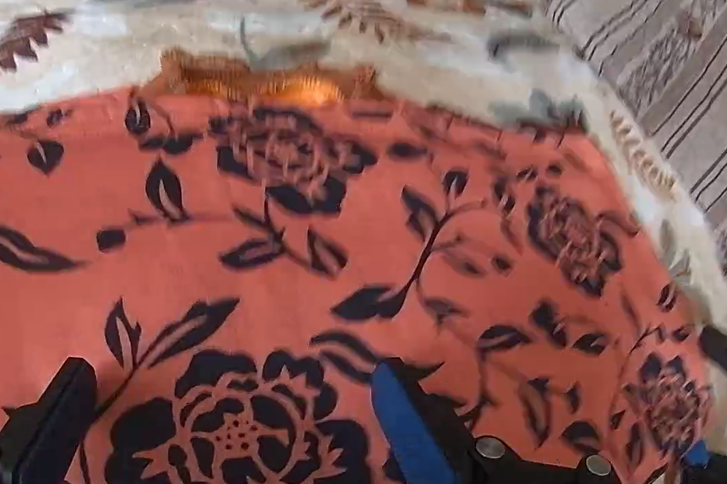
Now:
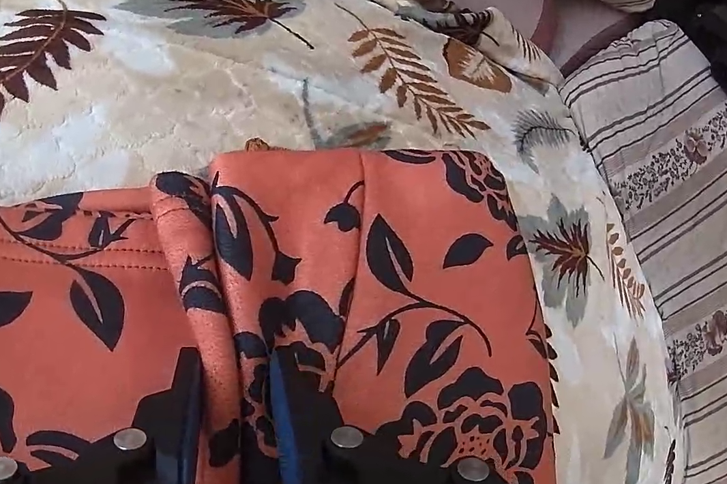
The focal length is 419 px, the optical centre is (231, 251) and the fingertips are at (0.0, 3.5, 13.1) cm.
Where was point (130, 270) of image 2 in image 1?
[71, 135]
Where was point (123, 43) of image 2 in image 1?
[89, 23]
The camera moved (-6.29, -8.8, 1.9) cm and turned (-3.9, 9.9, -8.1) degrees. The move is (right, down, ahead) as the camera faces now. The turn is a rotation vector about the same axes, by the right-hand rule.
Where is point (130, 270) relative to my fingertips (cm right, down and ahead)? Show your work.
Match in image 1: (71, 135)
Lens distortion: too large to triangulate
Estimated depth ~ 14.7 cm
Right of the camera = (x - centre x) * depth / focal length = (130 - 231) * 14.7 / 419 = -3.5 cm
Down from the camera = (y - centre y) * depth / focal length = (270 - 251) * 14.7 / 419 = 0.7 cm
From the fingertips = (right, down, depth) - fingertips = (-3.5, 0.7, 14.7) - (0.0, 3.5, 13.1) = (-3.5, -2.8, 1.6) cm
Between the fingers? no
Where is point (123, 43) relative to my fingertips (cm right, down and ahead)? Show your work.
Match in image 1: (89, 23)
Lens distortion: too large to triangulate
Estimated depth ~ 23.0 cm
Right of the camera ~ -6.6 cm
Down from the camera ~ -12.8 cm
From the fingertips = (right, down, depth) - fingertips = (-6.6, -12.8, 23.0) - (0.0, 3.5, 13.1) = (-6.6, -16.3, 9.9) cm
Between the fingers? no
